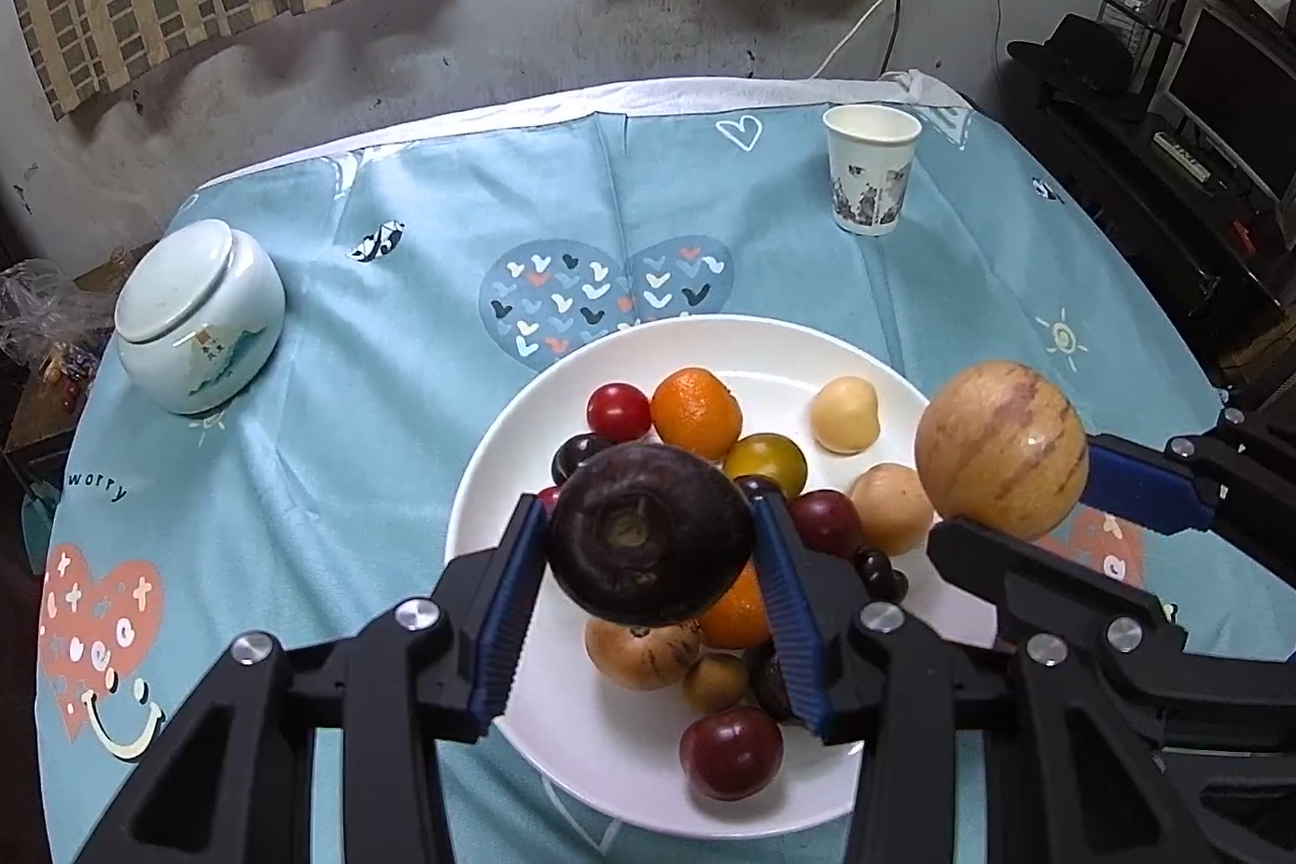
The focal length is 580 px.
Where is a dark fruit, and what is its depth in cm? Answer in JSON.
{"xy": [648, 533], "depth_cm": 11.0}
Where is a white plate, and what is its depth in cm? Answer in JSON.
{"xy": [607, 743], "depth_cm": 19.9}
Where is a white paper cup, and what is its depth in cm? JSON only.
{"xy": [871, 141], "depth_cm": 33.8}
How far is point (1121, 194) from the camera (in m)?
0.747
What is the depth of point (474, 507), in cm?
24.6
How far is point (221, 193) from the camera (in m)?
0.457
